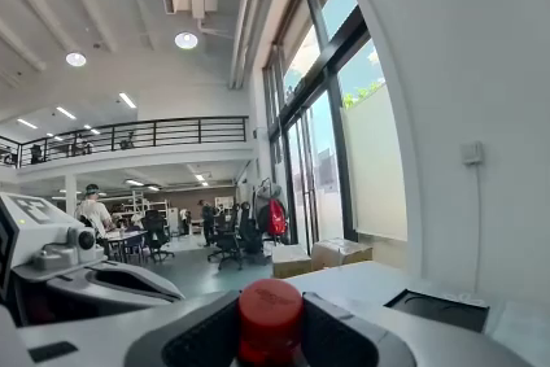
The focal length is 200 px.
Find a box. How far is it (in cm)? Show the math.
Position in the image: (291, 260)
Edge pixels: (273, 261), (310, 261)
Span in the image = 310 - 273 = 37 px
Real span: about 27.7 cm
Distance = focal length * real span / span in the image = 200 * 27.7 / 37 = 149.7 cm
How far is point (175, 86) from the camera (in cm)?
489.6
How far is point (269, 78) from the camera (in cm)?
444.6
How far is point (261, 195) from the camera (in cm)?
357.4
